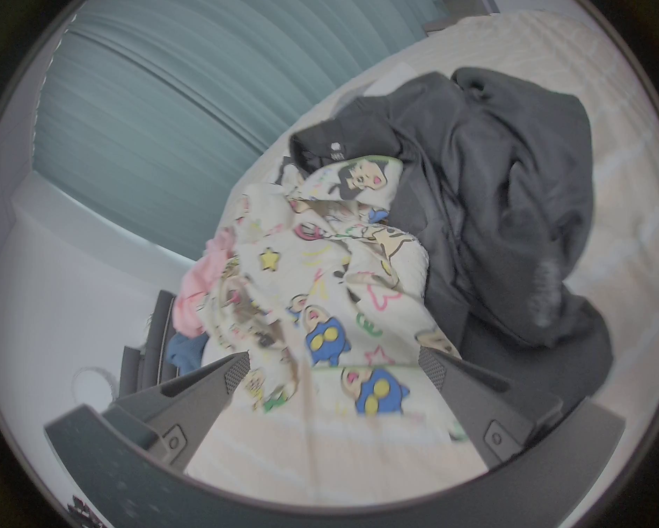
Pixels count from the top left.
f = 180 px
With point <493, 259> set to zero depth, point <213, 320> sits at 159 millimeters.
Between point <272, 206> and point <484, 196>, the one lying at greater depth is point <272, 206>.
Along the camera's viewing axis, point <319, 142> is 194 millimeters out.
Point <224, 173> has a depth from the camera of 1168 millimeters.
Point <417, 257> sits 115 millimeters from the camera.
